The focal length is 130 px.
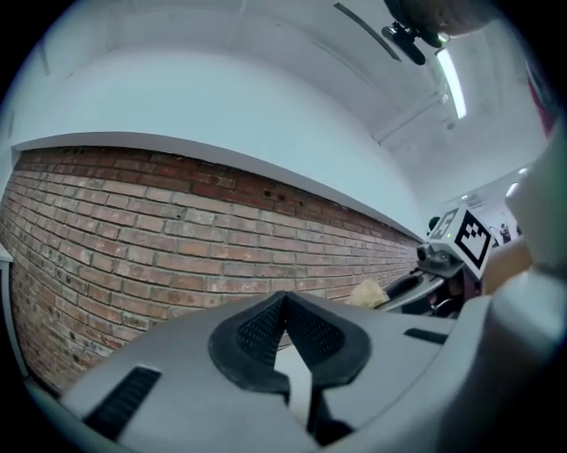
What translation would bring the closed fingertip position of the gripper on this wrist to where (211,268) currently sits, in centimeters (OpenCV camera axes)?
(-27.2, 10.2, 33.0)

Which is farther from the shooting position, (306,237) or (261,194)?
(306,237)

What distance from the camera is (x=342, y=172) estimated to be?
77.3cm

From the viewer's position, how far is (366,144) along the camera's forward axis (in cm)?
130.3

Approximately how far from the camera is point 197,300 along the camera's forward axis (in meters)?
0.39

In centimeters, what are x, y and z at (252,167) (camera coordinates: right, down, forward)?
(-13.5, -25.4, 54.7)

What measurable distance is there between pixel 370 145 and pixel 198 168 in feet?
6.24

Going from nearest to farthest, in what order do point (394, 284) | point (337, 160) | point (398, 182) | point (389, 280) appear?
point (394, 284) < point (337, 160) < point (389, 280) < point (398, 182)

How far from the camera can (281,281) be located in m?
0.55

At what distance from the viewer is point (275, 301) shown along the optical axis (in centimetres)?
8.9

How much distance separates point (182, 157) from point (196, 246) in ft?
1.37

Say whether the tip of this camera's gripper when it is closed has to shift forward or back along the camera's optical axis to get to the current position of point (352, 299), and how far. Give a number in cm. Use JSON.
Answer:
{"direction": "forward", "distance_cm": 4.3}

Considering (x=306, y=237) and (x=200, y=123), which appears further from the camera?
(x=306, y=237)

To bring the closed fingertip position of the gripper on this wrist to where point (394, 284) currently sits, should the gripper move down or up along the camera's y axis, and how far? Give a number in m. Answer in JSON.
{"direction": "down", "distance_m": 0.043}

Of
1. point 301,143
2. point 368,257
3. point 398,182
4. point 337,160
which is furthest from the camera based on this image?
point 398,182

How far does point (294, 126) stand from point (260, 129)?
257 mm

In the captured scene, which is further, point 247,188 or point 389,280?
point 389,280

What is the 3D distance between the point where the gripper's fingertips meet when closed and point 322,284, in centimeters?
62.1

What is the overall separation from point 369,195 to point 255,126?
87.8 centimetres

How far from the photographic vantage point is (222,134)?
45.2 cm

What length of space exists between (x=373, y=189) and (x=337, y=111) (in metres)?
1.16

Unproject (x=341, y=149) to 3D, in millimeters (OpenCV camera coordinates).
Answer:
(433, -575, 886)

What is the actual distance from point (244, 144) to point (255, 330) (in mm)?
595

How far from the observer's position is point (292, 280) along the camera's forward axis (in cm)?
57.6

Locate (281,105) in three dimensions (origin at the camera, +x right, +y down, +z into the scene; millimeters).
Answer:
(-19, -805, 716)

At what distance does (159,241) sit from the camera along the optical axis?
37.6 centimetres

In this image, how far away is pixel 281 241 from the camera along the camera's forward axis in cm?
60.5
